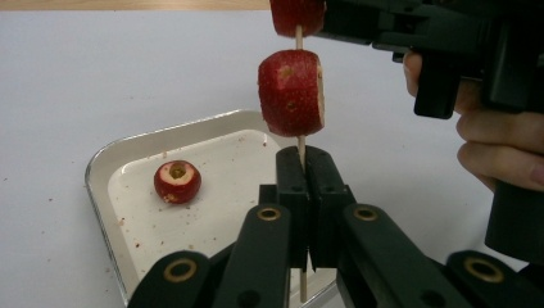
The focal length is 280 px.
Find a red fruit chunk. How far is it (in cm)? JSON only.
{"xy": [289, 69], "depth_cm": 8.0}
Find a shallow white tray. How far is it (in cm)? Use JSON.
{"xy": [225, 143], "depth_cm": 23.3}
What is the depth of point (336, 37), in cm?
13.3
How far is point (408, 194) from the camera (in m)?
0.25
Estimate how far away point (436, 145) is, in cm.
30.6
